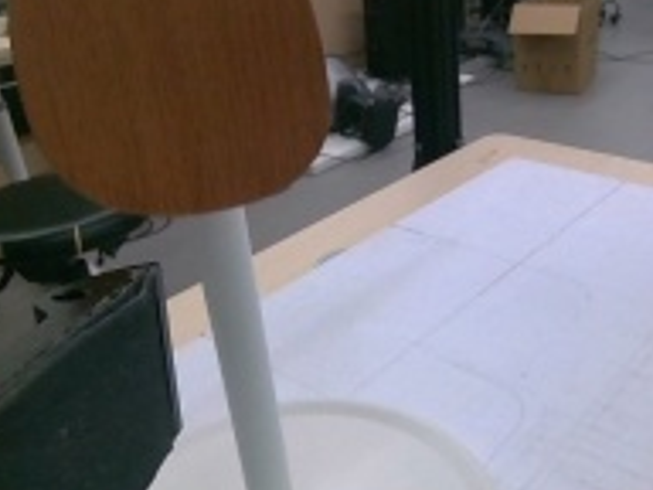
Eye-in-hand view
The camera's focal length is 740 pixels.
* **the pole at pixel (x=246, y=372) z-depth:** 28.7 cm
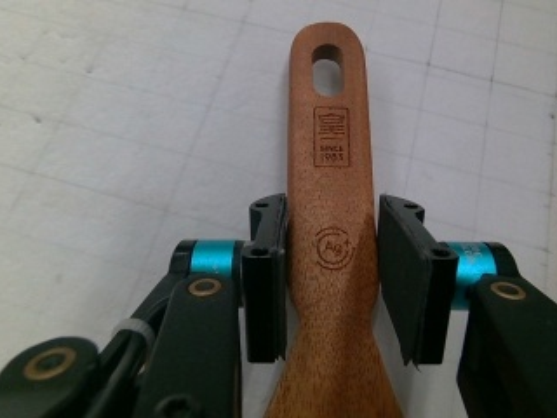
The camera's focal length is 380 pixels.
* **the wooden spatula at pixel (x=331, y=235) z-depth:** 9.1 cm
